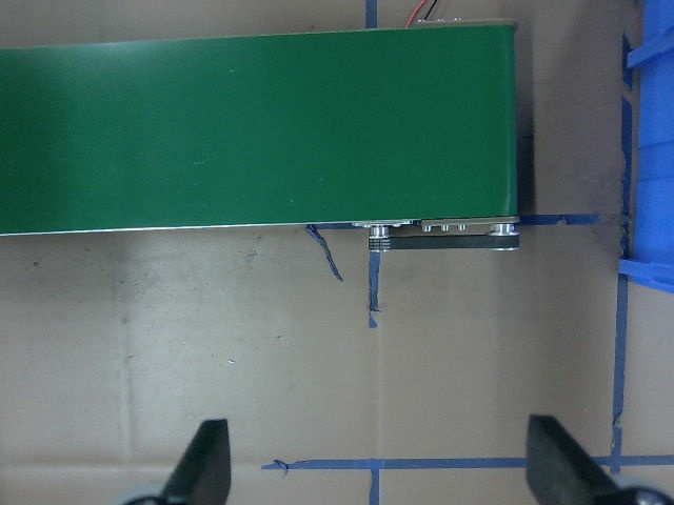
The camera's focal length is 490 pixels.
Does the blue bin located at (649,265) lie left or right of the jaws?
Right, I think.
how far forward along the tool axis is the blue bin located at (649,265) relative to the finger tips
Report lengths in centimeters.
It's 26.4 cm.
